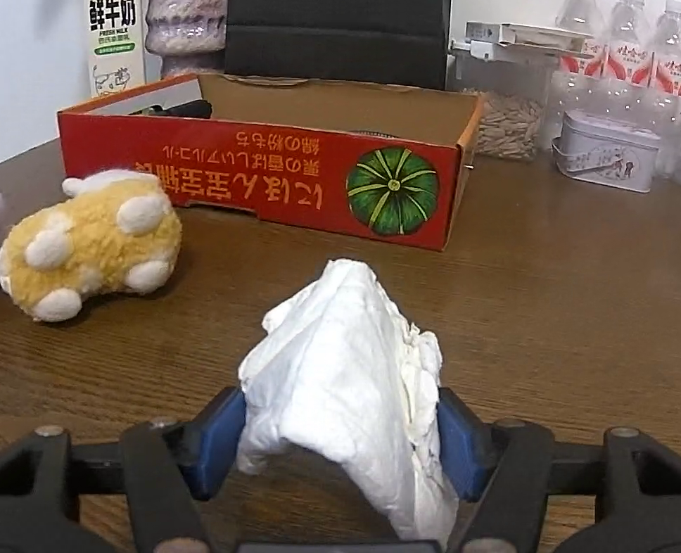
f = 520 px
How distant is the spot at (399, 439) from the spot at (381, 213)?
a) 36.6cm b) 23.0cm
b
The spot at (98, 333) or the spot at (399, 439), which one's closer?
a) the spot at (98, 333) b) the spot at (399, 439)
b
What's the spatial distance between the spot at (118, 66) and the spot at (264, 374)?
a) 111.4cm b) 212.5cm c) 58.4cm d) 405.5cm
c
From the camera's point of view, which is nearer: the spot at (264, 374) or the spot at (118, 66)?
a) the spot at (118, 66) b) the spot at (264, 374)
b
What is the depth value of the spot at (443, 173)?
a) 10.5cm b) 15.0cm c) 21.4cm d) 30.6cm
d
